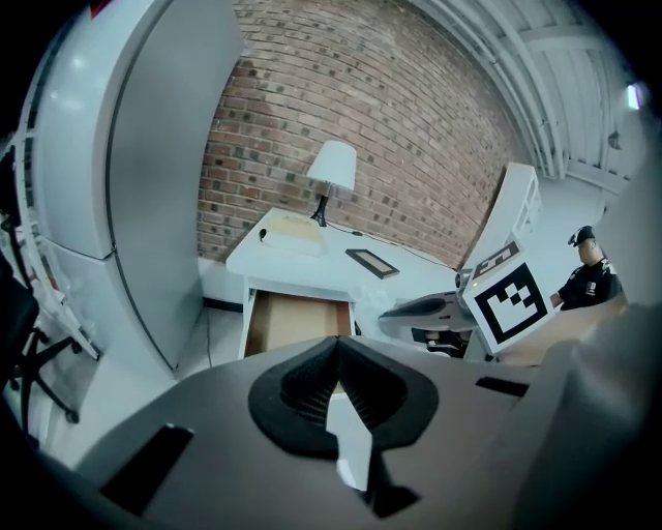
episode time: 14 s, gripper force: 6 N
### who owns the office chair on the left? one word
Unknown

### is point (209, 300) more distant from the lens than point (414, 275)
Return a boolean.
True

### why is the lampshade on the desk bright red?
It's not red, it's white.

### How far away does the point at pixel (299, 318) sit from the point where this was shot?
49.1 cm

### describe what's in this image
A fisheye view from a gripper camera shows a white desk with an open drawer, a lamp and a dark-framed item on top, a brick wall behind, a large grey cabinet or fridge to the left, and a person in a dark cap to the right.

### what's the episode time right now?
14 s

